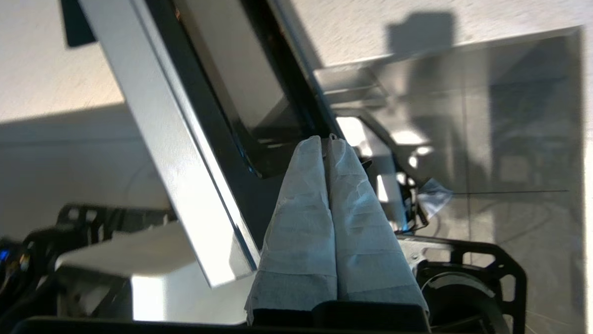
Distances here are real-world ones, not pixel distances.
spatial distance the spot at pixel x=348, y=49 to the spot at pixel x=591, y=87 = 0.239 m
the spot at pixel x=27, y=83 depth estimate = 0.564 m
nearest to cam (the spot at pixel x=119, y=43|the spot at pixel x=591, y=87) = The spot at pixel x=119, y=43
